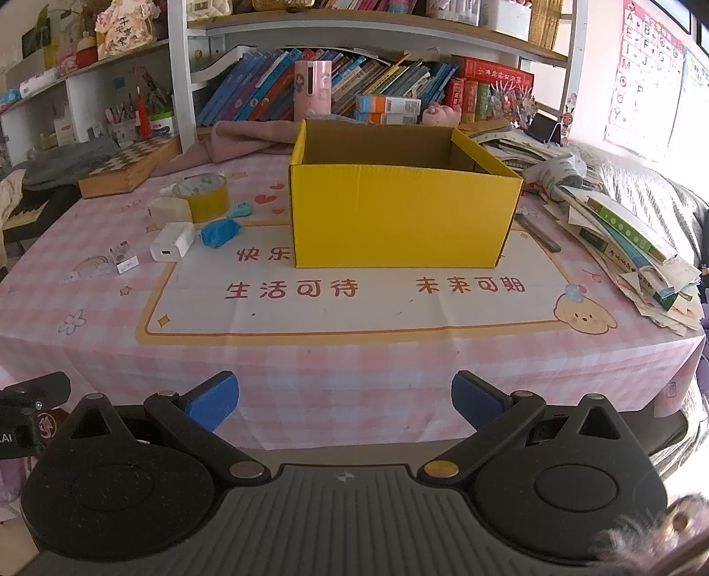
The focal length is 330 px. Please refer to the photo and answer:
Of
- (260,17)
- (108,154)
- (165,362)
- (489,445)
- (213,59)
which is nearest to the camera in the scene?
(489,445)

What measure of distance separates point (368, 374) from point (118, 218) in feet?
1.606

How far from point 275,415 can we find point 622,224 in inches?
22.29

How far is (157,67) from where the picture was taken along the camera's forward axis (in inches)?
29.58

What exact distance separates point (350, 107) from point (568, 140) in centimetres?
59.6

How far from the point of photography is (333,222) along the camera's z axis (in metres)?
0.328

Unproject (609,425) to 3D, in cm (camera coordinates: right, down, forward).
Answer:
(7.1, 3.5, 6.2)

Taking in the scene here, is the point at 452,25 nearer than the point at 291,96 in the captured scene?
Yes

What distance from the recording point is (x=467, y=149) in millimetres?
420

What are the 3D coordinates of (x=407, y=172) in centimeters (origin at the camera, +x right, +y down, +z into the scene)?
(6.0, -11.6, 29.4)

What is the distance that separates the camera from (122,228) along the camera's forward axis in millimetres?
433

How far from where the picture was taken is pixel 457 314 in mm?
320

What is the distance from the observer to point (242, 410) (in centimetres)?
30.0

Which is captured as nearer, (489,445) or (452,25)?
(489,445)

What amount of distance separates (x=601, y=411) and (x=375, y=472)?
67 millimetres

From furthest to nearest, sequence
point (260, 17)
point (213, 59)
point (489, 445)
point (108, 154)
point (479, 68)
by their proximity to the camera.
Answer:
point (213, 59), point (479, 68), point (108, 154), point (260, 17), point (489, 445)

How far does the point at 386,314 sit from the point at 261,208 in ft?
0.878

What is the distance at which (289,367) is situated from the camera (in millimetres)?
269

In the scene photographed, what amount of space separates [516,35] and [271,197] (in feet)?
2.268

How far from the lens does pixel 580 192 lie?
46.4 centimetres

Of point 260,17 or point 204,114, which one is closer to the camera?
point 260,17

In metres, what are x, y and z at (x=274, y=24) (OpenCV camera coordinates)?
(-0.170, -0.670, 0.599)

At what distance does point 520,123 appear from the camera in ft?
2.214
